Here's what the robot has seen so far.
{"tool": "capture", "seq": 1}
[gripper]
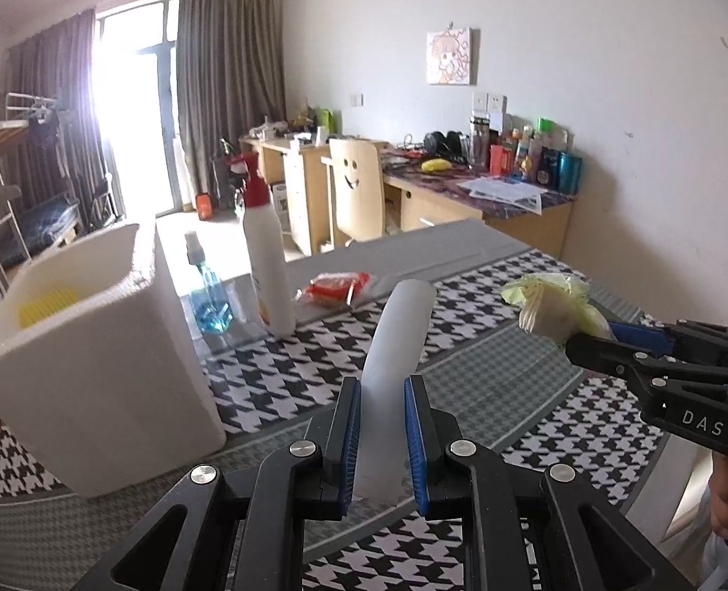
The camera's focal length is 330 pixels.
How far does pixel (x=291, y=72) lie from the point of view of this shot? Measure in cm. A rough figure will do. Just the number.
275
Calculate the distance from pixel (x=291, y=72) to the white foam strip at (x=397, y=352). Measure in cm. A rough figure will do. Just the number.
359
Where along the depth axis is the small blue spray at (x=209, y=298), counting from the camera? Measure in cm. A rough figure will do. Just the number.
35
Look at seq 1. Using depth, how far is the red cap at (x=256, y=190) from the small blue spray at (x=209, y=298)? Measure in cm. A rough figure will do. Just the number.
14
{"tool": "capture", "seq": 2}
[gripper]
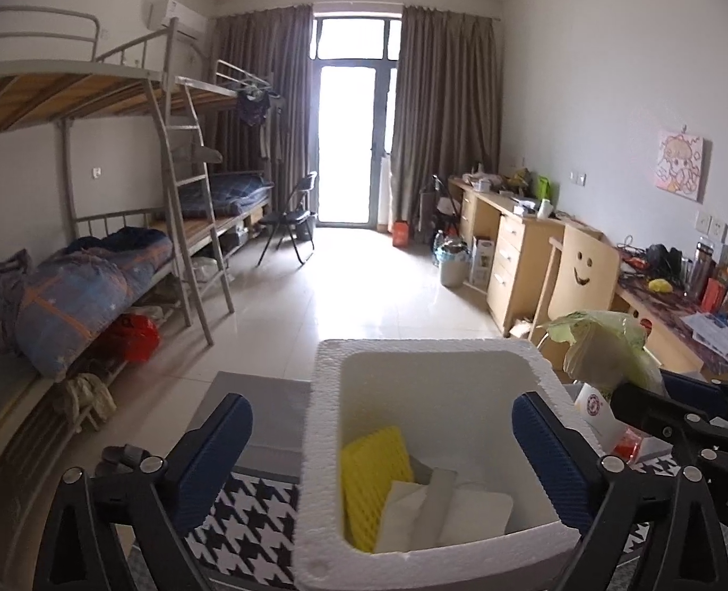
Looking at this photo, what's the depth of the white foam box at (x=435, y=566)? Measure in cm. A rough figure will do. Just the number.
10
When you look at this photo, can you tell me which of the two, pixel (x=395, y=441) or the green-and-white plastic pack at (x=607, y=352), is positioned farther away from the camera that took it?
pixel (x=395, y=441)
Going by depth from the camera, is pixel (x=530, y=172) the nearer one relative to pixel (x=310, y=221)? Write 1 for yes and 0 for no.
1
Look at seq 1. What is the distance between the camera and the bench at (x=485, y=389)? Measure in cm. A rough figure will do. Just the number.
29
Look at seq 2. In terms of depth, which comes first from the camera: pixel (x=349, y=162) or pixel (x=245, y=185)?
pixel (x=245, y=185)
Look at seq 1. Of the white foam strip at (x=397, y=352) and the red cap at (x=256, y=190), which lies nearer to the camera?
white foam strip
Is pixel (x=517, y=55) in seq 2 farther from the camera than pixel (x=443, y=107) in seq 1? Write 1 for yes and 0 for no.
1
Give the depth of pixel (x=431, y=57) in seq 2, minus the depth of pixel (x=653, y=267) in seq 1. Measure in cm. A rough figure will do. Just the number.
198
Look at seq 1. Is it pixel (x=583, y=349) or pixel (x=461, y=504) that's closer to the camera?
pixel (x=461, y=504)
